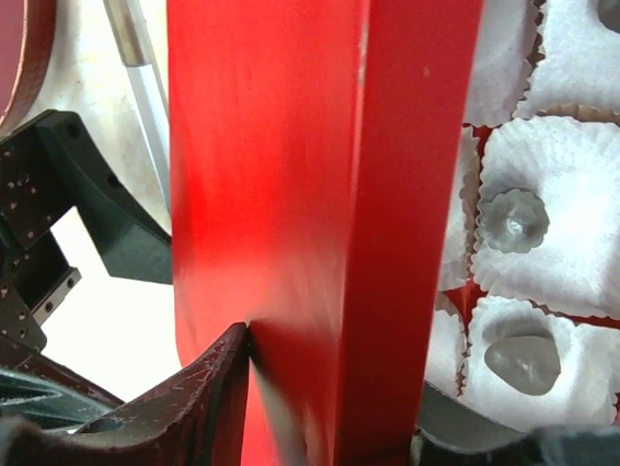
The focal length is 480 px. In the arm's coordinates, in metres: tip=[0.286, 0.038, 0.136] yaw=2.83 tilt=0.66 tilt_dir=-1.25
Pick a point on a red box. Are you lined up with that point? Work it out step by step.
Red box: at (320, 84)
Where the gripper would land if it went straight down: (399, 233)
Error right in the image ≈ 0.028 m (as if seen from straight overhead; perspective puts the point's pixel left of the landing spot)
Error up in the image ≈ 0.071 m
Image right, in the arm's axes = (cos(yaw), sin(yaw)) = (cos(2.83), sin(2.83)) = (-0.952, 0.307)
Image up, in the arm's axes = (-sin(yaw), cos(yaw)) = (-0.307, -0.952)
Move = error right × image right + error up × image up = 0.028 × (-0.952, 0.307) + 0.071 × (-0.307, -0.952) = (-0.048, -0.059) m
Goal = tip + move = (0.286, 0.038) + (-0.048, -0.059) = (0.238, -0.021) m
Length of the move = √((-0.048)² + (-0.059)²) = 0.076 m
Lined up (within 0.02 m)? 0.076 ≥ 0.02, so no
